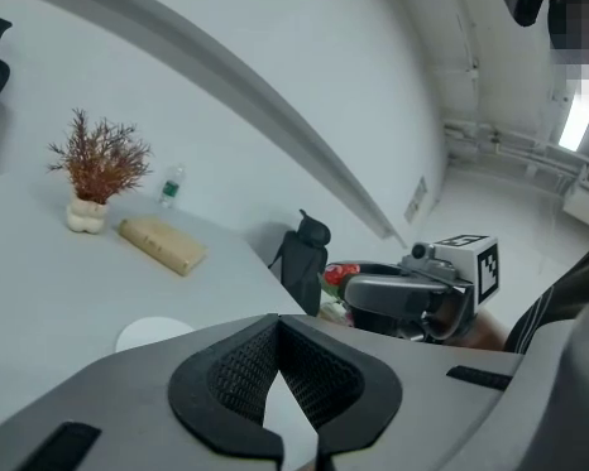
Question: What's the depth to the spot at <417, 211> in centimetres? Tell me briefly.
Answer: I'd say 232.0 cm.

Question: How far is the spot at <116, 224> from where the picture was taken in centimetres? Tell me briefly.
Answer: It's roughly 40.8 cm from the lens.

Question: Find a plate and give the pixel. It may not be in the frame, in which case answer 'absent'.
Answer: <154, 335>

